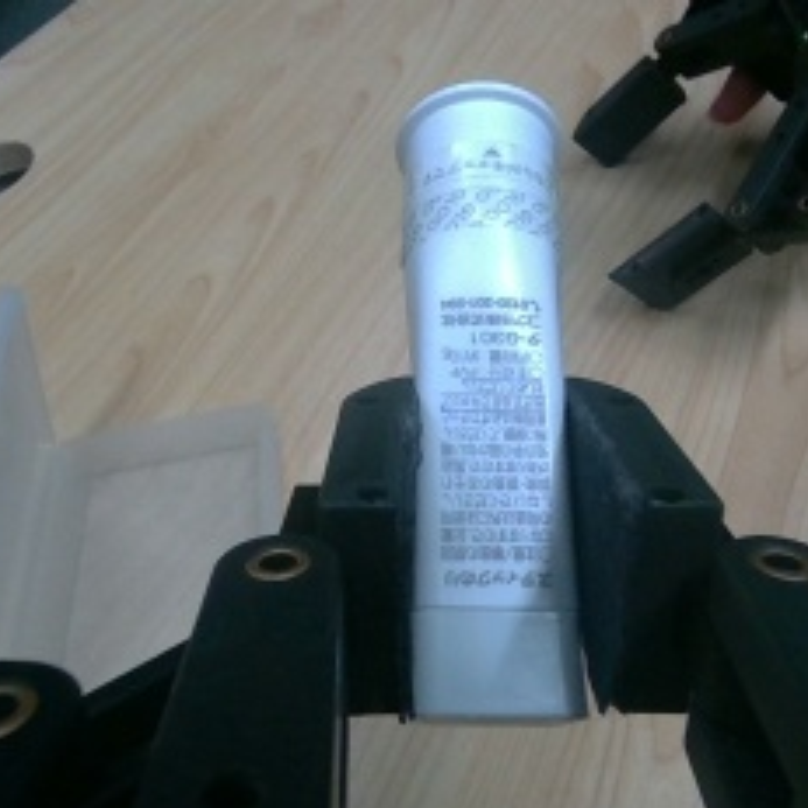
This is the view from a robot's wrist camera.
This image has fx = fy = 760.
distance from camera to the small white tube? approximately 8.3 centimetres
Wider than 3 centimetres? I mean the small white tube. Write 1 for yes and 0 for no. 0
